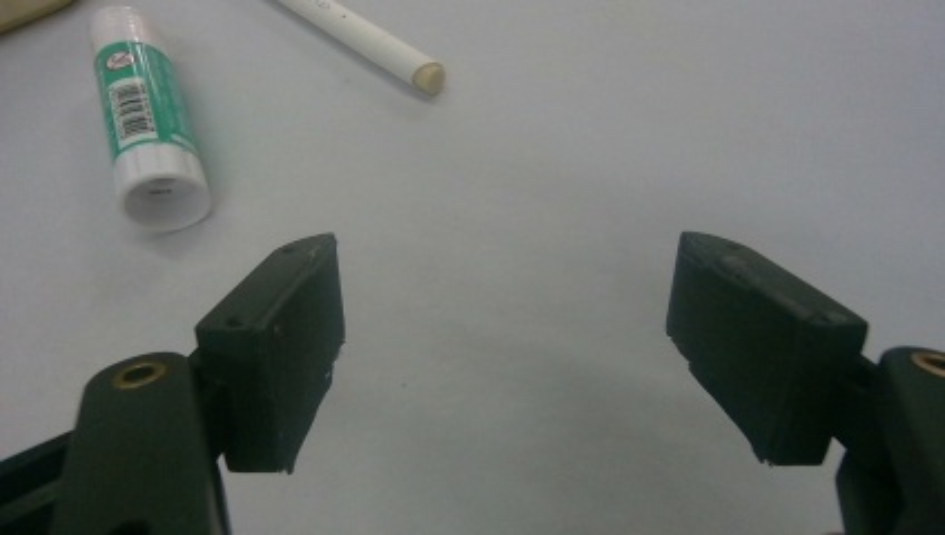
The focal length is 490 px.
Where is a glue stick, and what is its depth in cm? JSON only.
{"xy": [161, 190], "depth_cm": 14.8}
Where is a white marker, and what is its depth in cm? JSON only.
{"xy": [408, 63], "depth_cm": 18.2}
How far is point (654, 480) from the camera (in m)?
0.118
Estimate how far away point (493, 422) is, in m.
0.126
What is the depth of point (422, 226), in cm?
15.8
